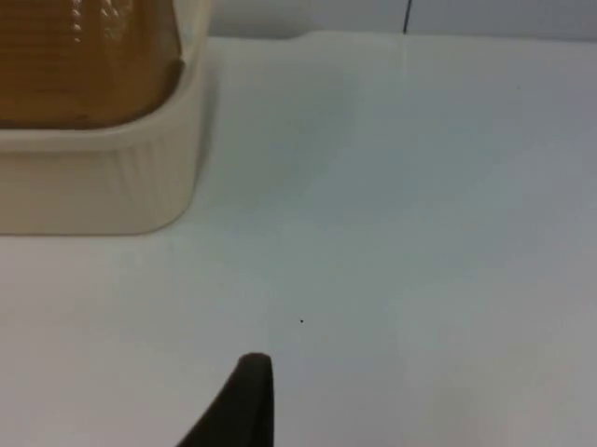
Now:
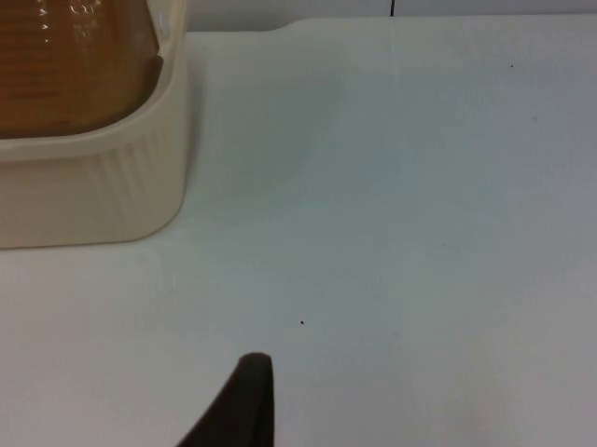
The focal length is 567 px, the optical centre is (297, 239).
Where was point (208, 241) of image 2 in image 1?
[213, 240]
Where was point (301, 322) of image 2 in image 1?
[300, 320]
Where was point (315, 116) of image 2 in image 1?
[324, 127]
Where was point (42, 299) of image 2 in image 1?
[50, 284]
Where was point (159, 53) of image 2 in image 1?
[181, 57]
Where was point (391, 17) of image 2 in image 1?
[405, 33]
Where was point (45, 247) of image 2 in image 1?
[55, 234]
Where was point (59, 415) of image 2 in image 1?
[60, 397]
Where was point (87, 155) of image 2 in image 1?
[106, 150]
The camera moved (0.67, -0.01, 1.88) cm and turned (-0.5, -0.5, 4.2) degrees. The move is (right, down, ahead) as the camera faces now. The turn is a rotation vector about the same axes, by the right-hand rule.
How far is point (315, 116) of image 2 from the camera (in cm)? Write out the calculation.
Match in image 1: (324, 127)
Lens distortion: small
Corrected for the turn = (324, 127) rotated by (0.5, 0.5, -4.2) degrees = (321, 120)
Disparity in x = 321 - 315 = 6 px, too small to triangulate
Depth by eye ~ 61.0 cm
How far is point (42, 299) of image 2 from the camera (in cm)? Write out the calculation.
Match in image 1: (50, 284)
Lens distortion: small
Corrected for the turn = (50, 284) rotated by (0.5, 0.5, -4.2) degrees = (60, 297)
Disparity in x = 60 - 42 = 18 px
Pixels from centre = 60 - 297 = -237 px
Depth = (focal length * move right - pixels from centre * move ahead) / disparity = (567 * 0.67 - (-237) * 1.88) / 18 = (379.89 - (-445.56)) / 18 = 825.45 / 18 = 45.9 cm
